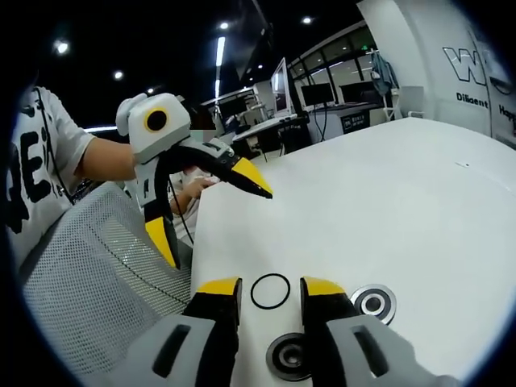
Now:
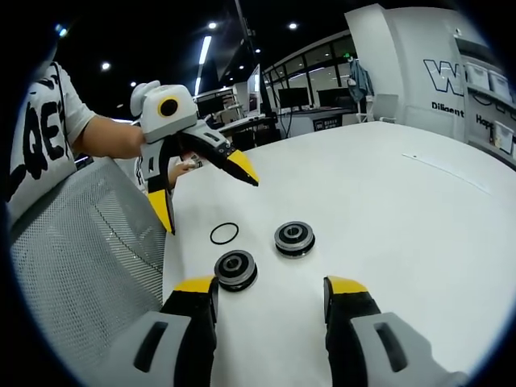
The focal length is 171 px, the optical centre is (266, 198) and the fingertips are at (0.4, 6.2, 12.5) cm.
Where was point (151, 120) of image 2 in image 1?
[140, 138]
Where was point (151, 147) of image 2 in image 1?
[146, 167]
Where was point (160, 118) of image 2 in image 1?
[149, 133]
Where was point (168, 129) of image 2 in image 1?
[160, 145]
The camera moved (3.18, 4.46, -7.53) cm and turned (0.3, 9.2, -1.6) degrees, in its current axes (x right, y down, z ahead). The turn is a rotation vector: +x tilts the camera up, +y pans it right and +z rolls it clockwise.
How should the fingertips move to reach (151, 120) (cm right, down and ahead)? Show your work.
Same point in image 1: (140, 138)
Lens distortion: too large to triangulate
Depth by eye ≈ 15.4 cm
Right of the camera ≈ -13.5 cm
Down from the camera ≈ -9.2 cm
From the fingertips = (right, down, depth) − fingertips = (-13.5, -9.2, 15.4) − (0.4, 6.2, 12.5) = (-13.9, -15.4, 2.9) cm
If I closed now, would that point be between the fingertips? no
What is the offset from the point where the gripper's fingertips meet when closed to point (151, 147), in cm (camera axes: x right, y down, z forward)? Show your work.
Same point in image 1: (146, 167)
Lens distortion: too large to triangulate
Depth by eye ≈ 17.8 cm
Right of the camera ≈ -14.7 cm
Down from the camera ≈ -6.6 cm
From the fingertips = (right, down, depth) − fingertips = (-14.7, -6.6, 17.8) − (0.4, 6.2, 12.5) = (-15.1, -12.8, 5.3) cm
If I closed now, would that point be between the fingertips? no
